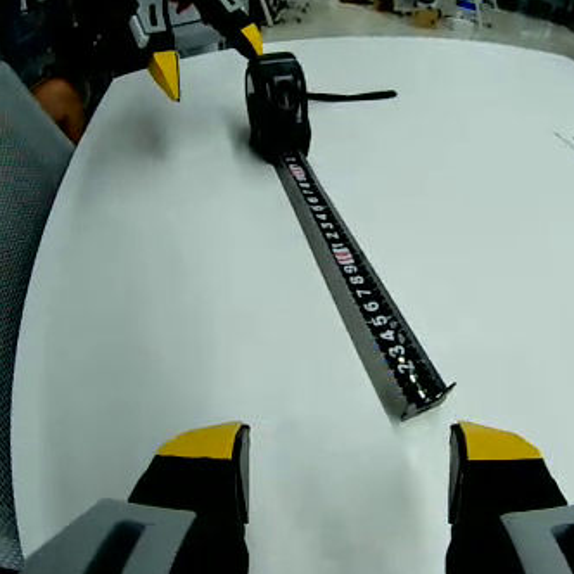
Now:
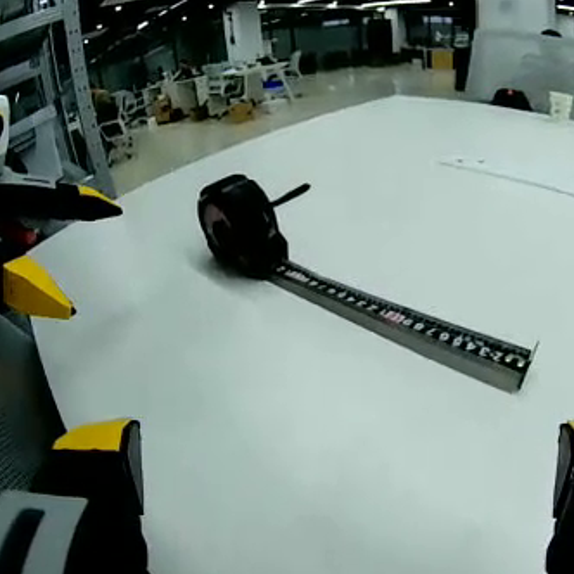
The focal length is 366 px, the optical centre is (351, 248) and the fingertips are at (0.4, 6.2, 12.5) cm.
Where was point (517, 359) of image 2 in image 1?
[422, 385]
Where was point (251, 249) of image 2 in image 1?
[269, 128]
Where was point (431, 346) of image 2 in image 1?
[352, 309]
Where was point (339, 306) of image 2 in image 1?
[308, 217]
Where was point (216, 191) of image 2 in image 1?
[256, 62]
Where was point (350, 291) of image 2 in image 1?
[329, 208]
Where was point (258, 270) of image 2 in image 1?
[266, 150]
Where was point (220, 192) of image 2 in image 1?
[257, 65]
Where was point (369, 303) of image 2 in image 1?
[334, 229]
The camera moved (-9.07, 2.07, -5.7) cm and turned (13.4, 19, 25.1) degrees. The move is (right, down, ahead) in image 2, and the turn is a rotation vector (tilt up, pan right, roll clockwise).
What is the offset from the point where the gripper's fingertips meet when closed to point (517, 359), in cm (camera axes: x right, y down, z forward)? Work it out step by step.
Same point in image 1: (422, 385)
Lens distortion: too large to triangulate
Estimated depth ≈ 20.7 cm
Right of the camera ≈ 10.5 cm
Down from the camera ≈ 7.0 cm
Offset = (right, down, depth) − fingertips = (10.5, 7.0, 20.7) − (0.4, 6.2, 12.5) = (10.1, 0.8, 8.2) cm
Between the fingers? no
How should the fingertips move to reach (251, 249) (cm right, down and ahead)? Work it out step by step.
Same point in image 1: (269, 128)
Lens distortion: small
Corrected for the turn = (269, 128) rotated by (-13.4, -19, -25.1) degrees = (103, 283)
Shift in x = 103 − 251 = -148 px
Pixels from centre = 103 − 351 = -248 px
Depth = (focal length × move right − pixels from centre × move ahead) ÷ shift = (366 × (-9.07) − (-248) × (-5.7)) ÷ (-148) = (-3319.62 − 1413.6) ÷ (-148) = -4733.22 ÷ (-148) = 32.0 cm
Right of the camera ≈ -8.9 cm
Down from the camera ≈ 0.1 cm
Offset = (right, down, depth) − fingertips = (-8.9, 0.1, 32.0) − (0.4, 6.2, 12.5) = (-9.3, -6.1, 19.5) cm
Between the fingers? no
